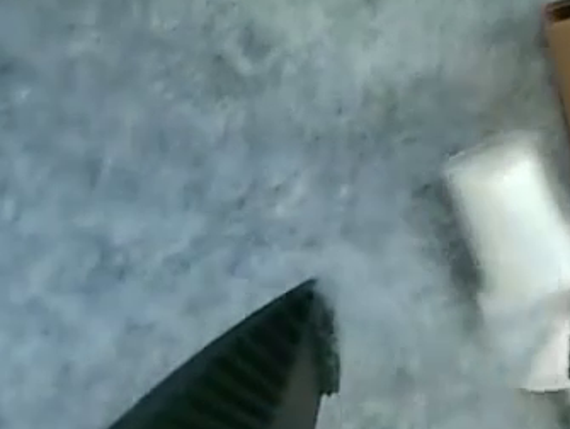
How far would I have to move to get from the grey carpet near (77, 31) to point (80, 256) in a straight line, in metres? The 3D distance between the grey carpet near (77, 31) and point (80, 256) comes to 0.033 metres.
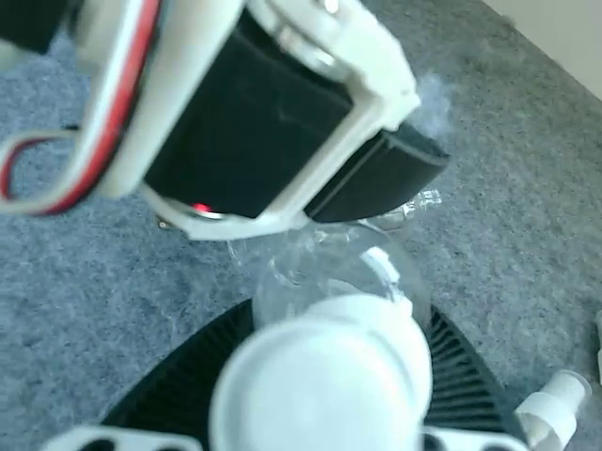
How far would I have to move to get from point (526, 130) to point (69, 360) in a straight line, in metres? The 3D distance between point (526, 130) and point (69, 360) comes to 0.348 metres.
